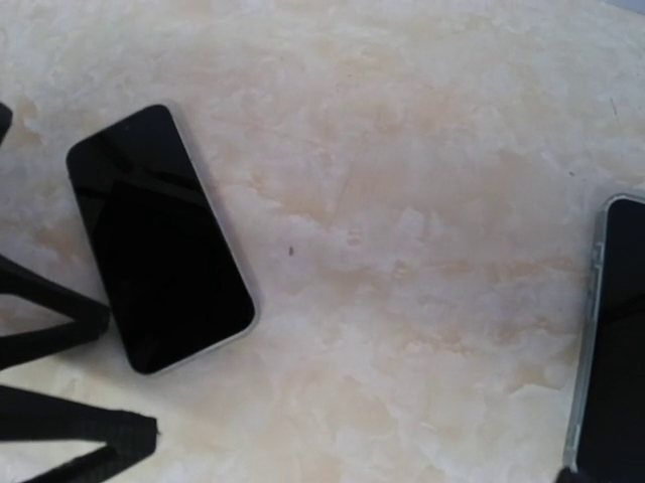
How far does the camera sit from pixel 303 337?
249mm

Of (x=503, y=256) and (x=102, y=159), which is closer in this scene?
(x=503, y=256)

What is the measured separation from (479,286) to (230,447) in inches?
5.72

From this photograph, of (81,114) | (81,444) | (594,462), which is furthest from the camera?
(81,114)

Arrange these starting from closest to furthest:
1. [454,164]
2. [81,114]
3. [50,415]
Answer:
[50,415] < [454,164] < [81,114]

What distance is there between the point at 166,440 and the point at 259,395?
0.169ft

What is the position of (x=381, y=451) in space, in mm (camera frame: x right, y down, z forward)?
(30, 98, 229)

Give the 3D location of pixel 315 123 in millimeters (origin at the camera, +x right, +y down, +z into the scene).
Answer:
(-1, -68, 289)

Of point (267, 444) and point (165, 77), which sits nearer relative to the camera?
point (267, 444)

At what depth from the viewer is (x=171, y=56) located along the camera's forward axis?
12.40 inches

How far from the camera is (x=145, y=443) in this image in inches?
7.02

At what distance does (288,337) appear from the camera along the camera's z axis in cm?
25.0

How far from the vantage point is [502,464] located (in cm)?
22.2

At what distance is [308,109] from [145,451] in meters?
0.201

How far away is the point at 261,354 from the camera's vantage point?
0.248 meters

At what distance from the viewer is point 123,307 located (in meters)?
0.254

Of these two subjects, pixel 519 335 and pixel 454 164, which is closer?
pixel 519 335

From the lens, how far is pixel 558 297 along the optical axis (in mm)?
246

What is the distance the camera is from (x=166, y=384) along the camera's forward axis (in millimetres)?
246

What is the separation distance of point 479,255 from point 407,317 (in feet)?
0.163

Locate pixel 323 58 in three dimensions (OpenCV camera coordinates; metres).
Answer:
(0.003, -0.112, 0.304)

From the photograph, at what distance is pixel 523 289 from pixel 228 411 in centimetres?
15.8

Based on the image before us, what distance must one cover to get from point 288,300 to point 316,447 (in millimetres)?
73
